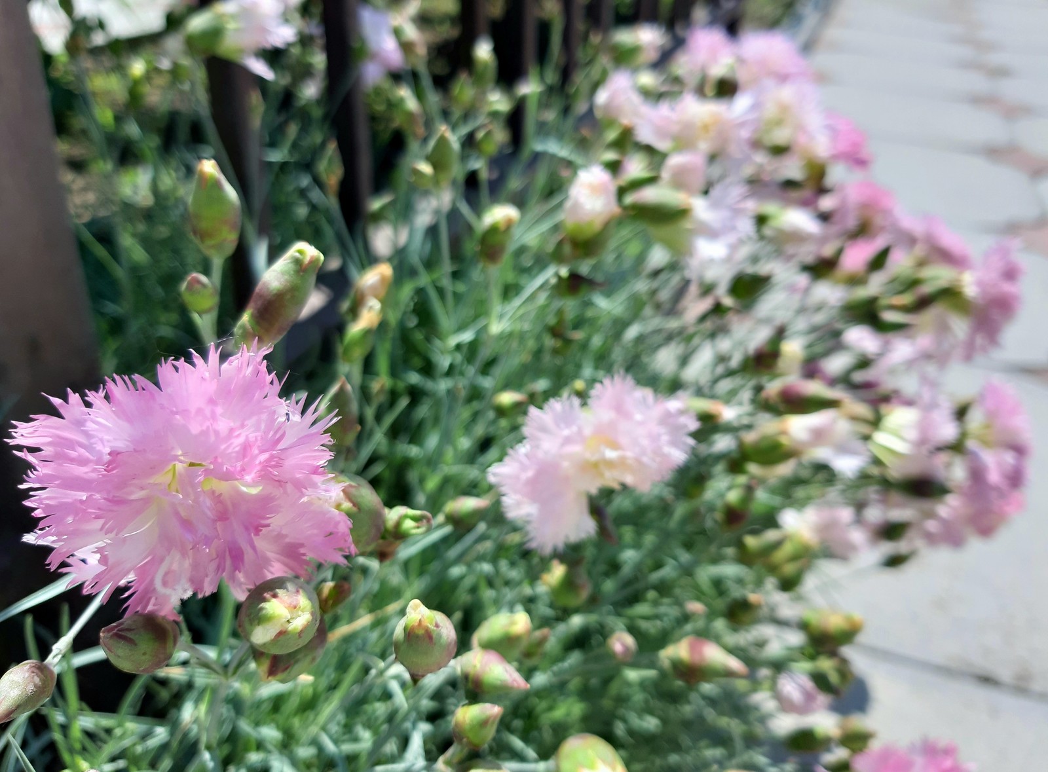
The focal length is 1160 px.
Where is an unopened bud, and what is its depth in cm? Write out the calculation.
Position in the image: (214, 211)
Edge pixels: (207, 158), (220, 258)
Size in the image = √((220 − 207)² + (258 − 158)²) = 101 px
Real size ≈ 1.7 cm
Depth = focal length × real size ÷ size in the image = 1160 × 1.7 ÷ 101 = 19.5 cm
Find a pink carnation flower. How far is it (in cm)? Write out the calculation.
Position in the image: (185, 484)
Edge pixels: (27, 484), (329, 481)
Size in the image = √((329 − 27)² + (484 − 481)²) = 302 px
Real size ≈ 3.9 cm
Depth = focal length × real size ÷ size in the image = 1160 × 3.9 ÷ 302 = 15.0 cm
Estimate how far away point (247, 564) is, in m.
0.155
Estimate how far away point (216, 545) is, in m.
0.152
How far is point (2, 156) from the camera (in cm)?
21.1
